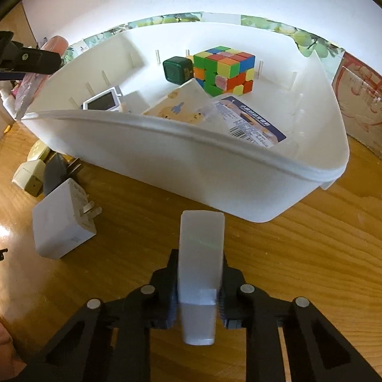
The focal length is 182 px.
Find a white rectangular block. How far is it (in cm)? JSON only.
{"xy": [200, 264], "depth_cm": 8.5}
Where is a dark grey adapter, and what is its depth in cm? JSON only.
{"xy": [56, 173], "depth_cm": 14.2}
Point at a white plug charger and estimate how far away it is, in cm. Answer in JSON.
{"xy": [62, 217], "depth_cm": 11.6}
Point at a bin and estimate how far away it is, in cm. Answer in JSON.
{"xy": [195, 164], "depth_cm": 8.7}
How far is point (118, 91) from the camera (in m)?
0.183
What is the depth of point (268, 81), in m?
0.210
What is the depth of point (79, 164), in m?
0.153
